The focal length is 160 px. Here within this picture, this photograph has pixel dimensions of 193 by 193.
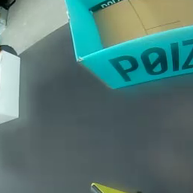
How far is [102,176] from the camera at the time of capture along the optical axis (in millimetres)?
357

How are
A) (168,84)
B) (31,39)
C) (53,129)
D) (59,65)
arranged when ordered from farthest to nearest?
(31,39) > (59,65) > (53,129) > (168,84)

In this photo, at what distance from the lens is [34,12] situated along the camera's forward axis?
7.292ft

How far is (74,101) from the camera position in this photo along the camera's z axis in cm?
45.6

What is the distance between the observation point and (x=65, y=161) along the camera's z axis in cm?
41.5

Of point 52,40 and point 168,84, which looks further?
point 52,40

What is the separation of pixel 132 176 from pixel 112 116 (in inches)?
5.94

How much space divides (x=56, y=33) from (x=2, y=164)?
1.946 ft

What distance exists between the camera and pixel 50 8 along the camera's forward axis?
203.5 centimetres

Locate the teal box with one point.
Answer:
(168, 30)

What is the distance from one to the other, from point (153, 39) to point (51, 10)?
7.262 ft

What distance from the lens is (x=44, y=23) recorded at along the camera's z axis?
6.613ft

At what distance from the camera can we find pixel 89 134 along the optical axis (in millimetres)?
407

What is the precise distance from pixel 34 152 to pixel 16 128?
140mm

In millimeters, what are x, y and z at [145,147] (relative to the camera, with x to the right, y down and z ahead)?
(117, 104, 336)

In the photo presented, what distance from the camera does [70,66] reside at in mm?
498

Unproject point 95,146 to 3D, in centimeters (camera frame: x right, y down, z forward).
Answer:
(0.1, 12.4, 38.9)

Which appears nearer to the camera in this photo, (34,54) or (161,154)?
(161,154)
